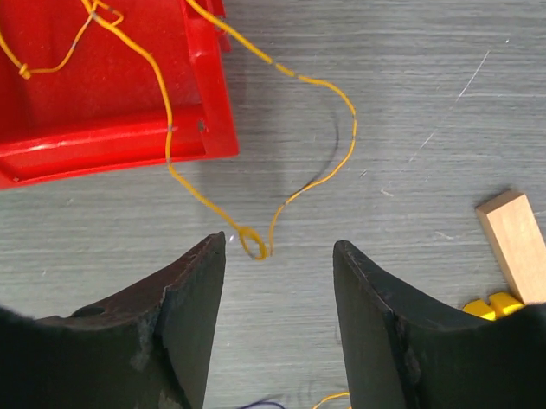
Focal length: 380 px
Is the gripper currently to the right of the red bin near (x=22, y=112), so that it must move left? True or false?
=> True
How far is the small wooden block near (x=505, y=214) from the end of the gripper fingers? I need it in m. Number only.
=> 0.149
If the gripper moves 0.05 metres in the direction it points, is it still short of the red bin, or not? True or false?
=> True
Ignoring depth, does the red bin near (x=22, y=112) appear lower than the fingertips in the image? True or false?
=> False
